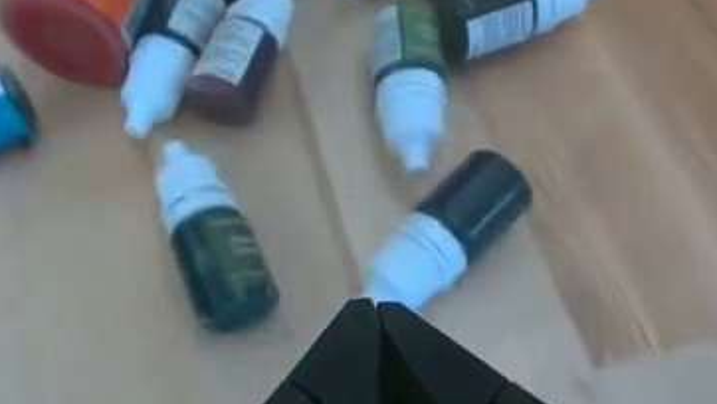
(1) Has point (611, 197) got more than 40 centimeters of space between it and the camera?
Solution: No.
(2) If you measured straight from point (181, 100) to point (486, 284) with a ruler, what would you get? (Unit: cm)
Solution: 9.4
(3) Tell me how far into the scene point (539, 292) sits, measured from the camera. (Unit: cm)
Solution: 15.3
(4) Could you estimate how far point (240, 90) is from the camera? (Unit: cm)
Solution: 16.5
(5) Point (181, 100): less than 37 centimeters from camera?
Solution: Yes.
(6) How far is point (414, 147) from me, looking through this camera? (Unit: cm)
Solution: 15.7
(7) Quick one: depth of point (525, 218)? (Unit: cm)
Solution: 16.2
